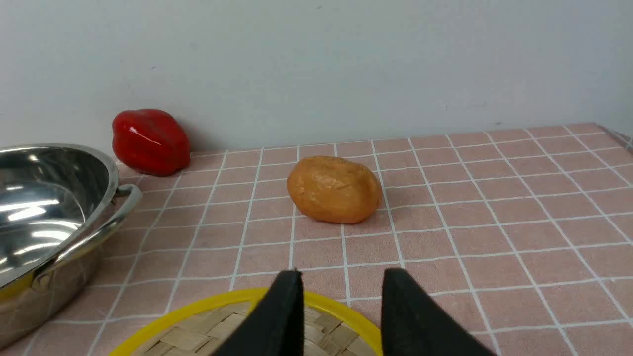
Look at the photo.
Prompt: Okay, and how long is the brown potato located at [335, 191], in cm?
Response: 8.4cm

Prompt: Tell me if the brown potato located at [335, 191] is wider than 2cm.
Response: yes

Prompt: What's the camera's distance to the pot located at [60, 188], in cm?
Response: 41.8cm

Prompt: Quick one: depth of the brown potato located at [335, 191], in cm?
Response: 36.8cm

